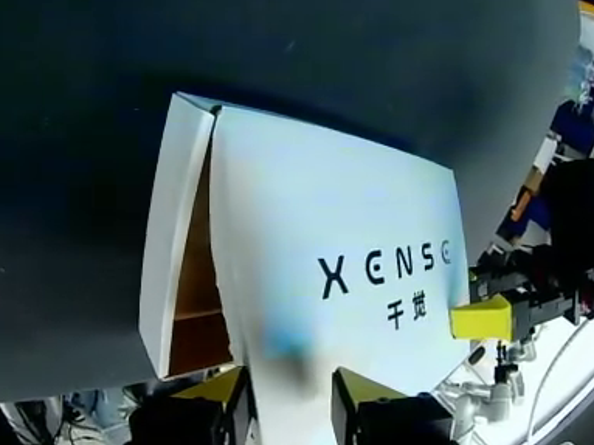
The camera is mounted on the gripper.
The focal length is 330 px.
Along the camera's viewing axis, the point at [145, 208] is 0.15 m out.
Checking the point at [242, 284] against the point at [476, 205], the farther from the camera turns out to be the point at [476, 205].
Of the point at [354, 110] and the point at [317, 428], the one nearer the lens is the point at [317, 428].
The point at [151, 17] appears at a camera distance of 0.10 m.
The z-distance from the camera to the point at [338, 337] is 0.11 m.
